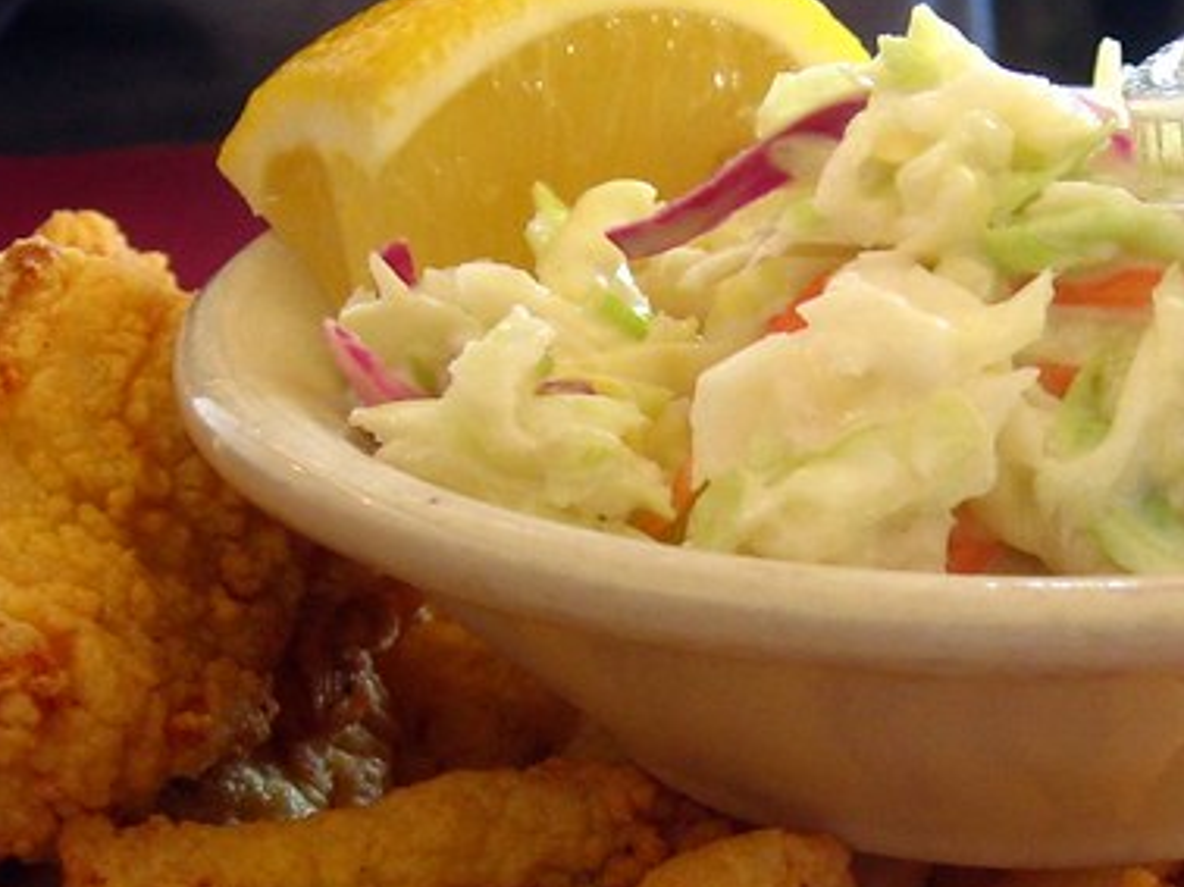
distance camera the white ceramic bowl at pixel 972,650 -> Around 231 millimeters
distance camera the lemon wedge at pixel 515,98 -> Around 307 millimeters
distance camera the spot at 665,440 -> Around 265 millimeters
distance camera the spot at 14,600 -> Around 261 millimeters
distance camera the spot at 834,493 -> Around 245 millimeters
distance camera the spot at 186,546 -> Around 277 millimeters
